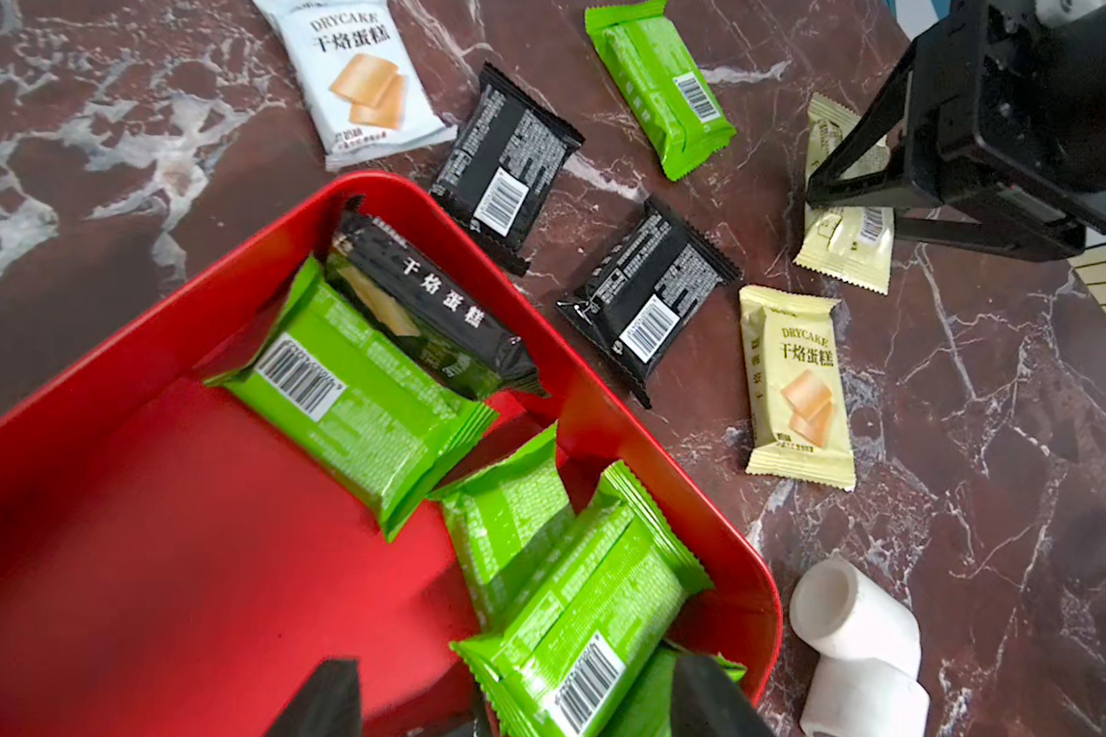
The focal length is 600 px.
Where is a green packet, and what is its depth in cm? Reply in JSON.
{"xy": [329, 383], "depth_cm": 19.3}
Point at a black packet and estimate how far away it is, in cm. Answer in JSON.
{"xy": [512, 147], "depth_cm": 25.2}
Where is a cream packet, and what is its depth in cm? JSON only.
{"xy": [329, 13], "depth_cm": 23.8}
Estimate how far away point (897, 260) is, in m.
0.341
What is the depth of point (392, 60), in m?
0.240
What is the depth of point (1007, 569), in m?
0.302
